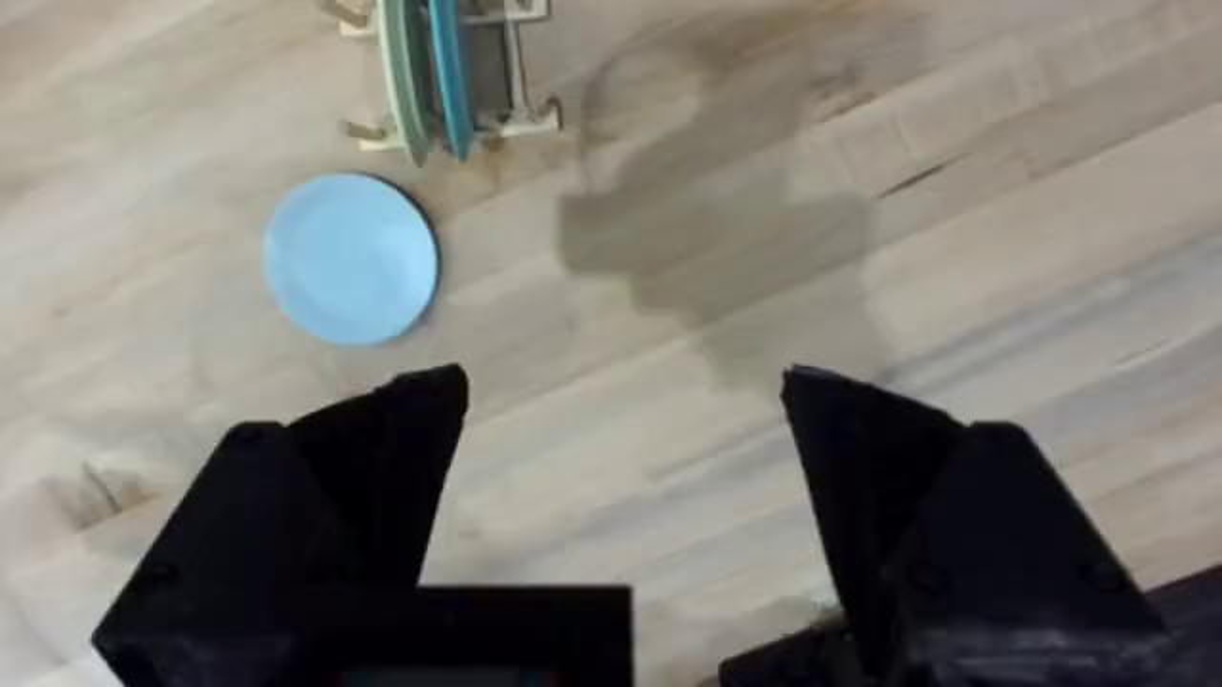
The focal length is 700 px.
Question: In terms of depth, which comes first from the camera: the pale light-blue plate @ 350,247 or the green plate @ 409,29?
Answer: The green plate.

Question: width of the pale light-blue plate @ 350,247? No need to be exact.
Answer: 5 inches.

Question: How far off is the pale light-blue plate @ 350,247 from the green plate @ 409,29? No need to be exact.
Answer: 6 inches.

